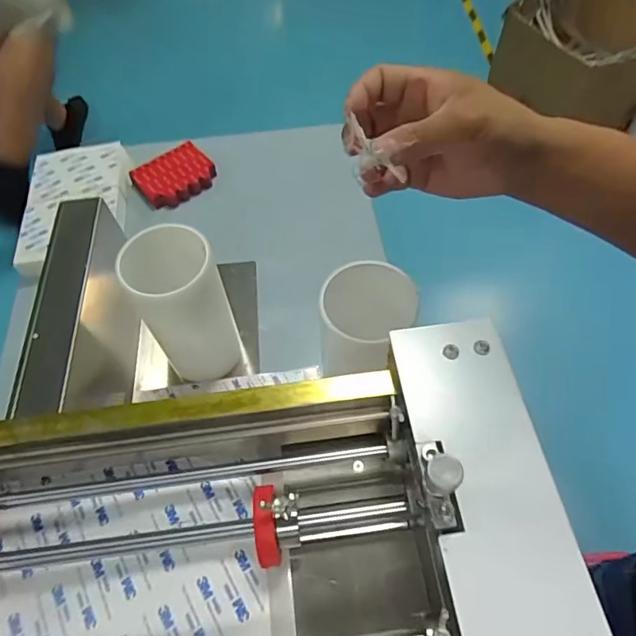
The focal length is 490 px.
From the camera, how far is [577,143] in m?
0.319

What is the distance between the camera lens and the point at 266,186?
0.713 meters

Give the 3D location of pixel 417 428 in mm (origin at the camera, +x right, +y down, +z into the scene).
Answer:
(60, 66, 294)

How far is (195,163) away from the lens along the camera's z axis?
745 millimetres

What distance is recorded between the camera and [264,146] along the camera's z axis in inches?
28.70

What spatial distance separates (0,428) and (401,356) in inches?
10.30

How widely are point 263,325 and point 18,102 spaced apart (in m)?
1.041

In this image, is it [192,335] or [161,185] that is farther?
[161,185]

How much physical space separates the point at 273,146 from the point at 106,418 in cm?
52.5

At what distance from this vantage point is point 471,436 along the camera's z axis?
0.289 m

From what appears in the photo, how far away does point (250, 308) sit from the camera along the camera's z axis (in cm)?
63.5

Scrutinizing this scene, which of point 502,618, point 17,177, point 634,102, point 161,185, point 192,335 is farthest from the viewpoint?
point 634,102

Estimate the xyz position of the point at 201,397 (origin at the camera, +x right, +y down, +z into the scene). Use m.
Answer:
(-0.075, 0.052, 0.318)

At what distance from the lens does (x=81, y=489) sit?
1.057 ft

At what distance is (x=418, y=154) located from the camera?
0.310m

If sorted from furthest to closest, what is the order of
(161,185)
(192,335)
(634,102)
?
(634,102) → (161,185) → (192,335)

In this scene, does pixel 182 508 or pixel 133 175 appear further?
pixel 133 175

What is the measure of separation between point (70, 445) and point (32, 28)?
3.818 ft

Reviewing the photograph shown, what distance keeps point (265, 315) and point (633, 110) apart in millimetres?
1728

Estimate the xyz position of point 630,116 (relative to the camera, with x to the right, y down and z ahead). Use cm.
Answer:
(109.0, -70.4, 171.8)

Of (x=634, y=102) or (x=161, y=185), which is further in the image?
(x=634, y=102)

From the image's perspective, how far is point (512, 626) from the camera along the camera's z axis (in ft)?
0.787
